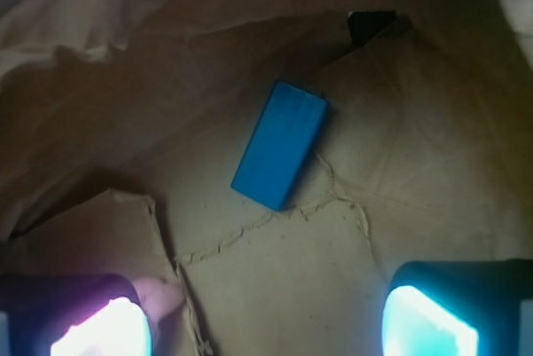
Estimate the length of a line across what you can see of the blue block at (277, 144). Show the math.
Real span ~ 3.3 cm
Edge pixels: (252, 133), (307, 158)
Span in pixels = sqrt((307 - 252)**2 + (158 - 133)**2) = 60 px
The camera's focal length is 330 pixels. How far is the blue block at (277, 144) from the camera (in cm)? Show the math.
Depth = focal length * real span / span in pixels = 330 * 3.3 / 60 = 18.1 cm
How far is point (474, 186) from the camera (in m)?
0.166
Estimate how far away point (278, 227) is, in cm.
18.5
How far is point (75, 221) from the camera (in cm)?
19.1
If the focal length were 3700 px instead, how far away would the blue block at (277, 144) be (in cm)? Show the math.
Depth = focal length * real span / span in pixels = 3700 * 3.3 / 60 = 203.5 cm
